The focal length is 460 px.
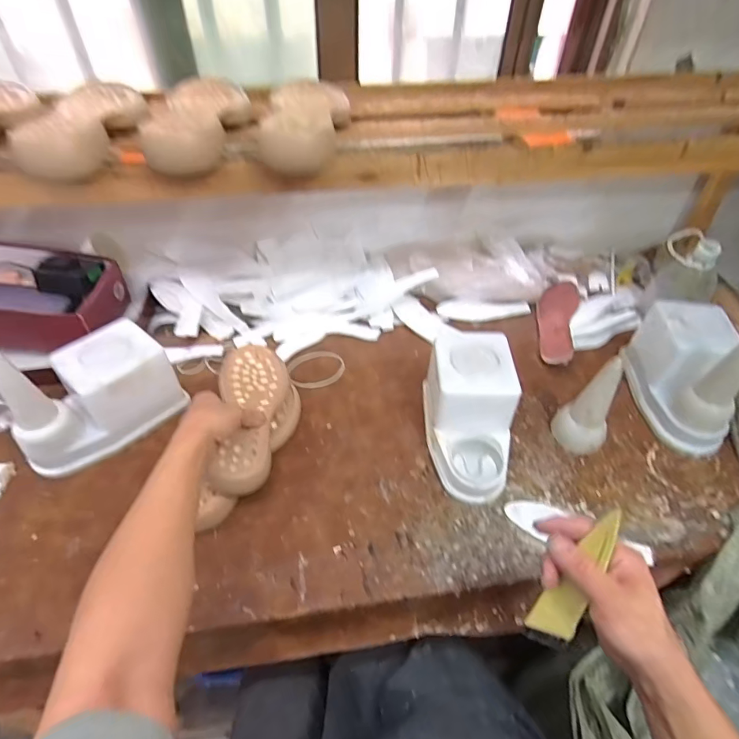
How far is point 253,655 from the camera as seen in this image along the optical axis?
518 mm

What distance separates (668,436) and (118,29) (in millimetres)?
1051

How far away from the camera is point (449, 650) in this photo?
1.955 ft

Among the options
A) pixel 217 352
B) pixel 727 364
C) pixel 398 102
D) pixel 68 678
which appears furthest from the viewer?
pixel 217 352

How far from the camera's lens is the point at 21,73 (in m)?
0.74

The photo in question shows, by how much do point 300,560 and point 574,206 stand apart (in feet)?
2.94

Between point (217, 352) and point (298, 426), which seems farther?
point (217, 352)

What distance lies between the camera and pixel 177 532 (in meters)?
0.40

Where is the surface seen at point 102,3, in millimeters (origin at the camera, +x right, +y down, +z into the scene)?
(-417, -572, 710)

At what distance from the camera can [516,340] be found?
788 mm

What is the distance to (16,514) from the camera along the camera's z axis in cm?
56.2

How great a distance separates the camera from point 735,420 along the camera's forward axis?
0.63 m

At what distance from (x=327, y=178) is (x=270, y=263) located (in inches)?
14.39

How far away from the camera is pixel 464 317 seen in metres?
0.85

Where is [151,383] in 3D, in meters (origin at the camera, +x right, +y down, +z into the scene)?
(-0.289, 0.019, 0.604)

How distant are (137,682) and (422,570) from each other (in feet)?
0.99

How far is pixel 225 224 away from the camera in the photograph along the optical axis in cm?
80.5

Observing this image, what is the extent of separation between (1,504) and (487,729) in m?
0.65

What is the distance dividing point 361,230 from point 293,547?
577mm

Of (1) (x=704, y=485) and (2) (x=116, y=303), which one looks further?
(2) (x=116, y=303)

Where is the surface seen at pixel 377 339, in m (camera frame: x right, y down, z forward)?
(0.013, -0.051, 0.778)

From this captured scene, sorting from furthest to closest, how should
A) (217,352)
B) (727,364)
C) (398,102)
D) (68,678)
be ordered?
(217,352) → (398,102) → (727,364) → (68,678)

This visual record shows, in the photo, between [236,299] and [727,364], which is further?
[236,299]
